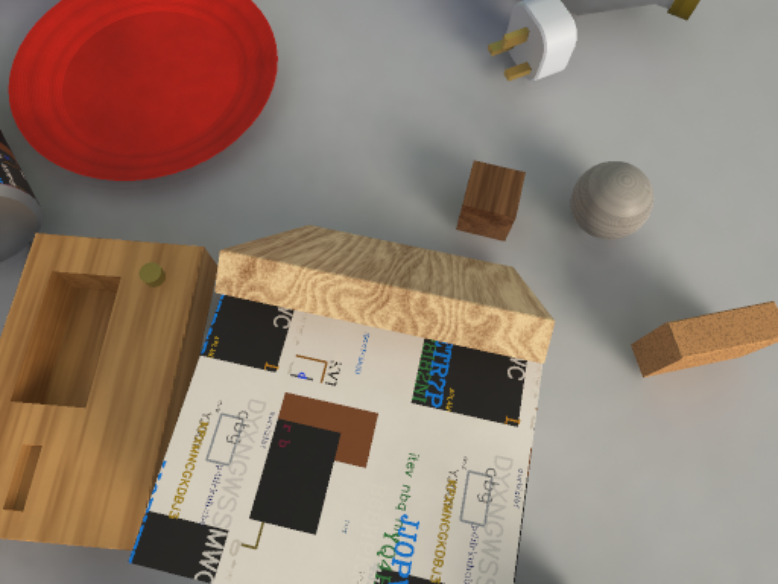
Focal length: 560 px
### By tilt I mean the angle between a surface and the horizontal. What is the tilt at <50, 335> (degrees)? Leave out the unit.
90

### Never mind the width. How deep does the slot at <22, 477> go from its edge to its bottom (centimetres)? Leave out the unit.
0.7

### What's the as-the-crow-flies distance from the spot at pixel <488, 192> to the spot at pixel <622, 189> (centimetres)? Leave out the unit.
6.8

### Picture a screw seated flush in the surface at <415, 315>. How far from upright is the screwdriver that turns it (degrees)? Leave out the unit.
32

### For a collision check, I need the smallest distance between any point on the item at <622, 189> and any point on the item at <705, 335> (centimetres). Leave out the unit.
5.5

